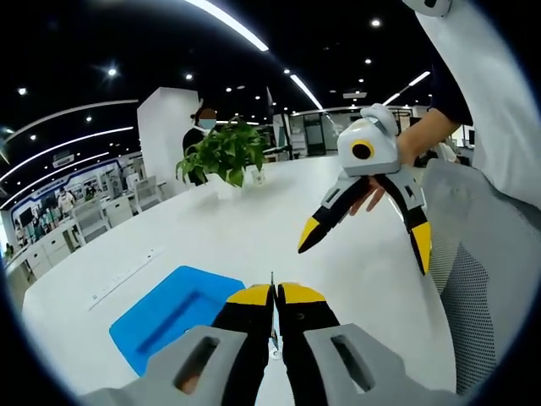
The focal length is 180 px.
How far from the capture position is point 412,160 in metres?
0.202

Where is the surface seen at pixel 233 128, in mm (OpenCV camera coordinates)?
(-172, -317, 700)

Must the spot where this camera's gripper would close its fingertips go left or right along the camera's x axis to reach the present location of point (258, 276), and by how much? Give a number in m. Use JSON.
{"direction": "left", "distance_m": 0.030}

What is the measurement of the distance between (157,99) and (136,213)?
6.869ft

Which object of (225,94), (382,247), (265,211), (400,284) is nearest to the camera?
(400,284)

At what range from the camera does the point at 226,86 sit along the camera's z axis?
355.6 centimetres

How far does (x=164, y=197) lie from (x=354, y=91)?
19.628 feet

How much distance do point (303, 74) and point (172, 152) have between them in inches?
138.21

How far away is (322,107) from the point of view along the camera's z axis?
16.673 ft

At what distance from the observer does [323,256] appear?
0.295 meters

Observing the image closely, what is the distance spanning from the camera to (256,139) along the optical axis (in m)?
0.687

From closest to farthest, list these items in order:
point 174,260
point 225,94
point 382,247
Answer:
1. point 382,247
2. point 174,260
3. point 225,94

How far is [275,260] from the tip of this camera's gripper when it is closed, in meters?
0.200

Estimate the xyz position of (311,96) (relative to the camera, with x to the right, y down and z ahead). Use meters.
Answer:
(1.162, -3.316, 4.761)

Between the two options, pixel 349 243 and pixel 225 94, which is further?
pixel 225 94

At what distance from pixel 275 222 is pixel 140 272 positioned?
368 millimetres

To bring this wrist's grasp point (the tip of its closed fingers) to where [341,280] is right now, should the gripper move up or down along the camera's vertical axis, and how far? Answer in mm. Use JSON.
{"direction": "down", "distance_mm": 54}

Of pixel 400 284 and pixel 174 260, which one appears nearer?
pixel 400 284

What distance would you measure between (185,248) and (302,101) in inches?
229.74

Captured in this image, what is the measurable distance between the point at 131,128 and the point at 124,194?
284.1cm

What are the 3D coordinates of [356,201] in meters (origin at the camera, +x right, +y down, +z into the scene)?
(0.117, -0.002, 0.235)

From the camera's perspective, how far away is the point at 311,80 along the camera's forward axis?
3912mm

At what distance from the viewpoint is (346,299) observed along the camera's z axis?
195 mm

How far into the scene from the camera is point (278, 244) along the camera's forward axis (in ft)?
1.180

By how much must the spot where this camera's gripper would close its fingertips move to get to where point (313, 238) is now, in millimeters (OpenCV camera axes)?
(48, -12, 111)

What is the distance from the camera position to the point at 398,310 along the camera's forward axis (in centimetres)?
14.8

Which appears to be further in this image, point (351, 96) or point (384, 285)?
point (351, 96)
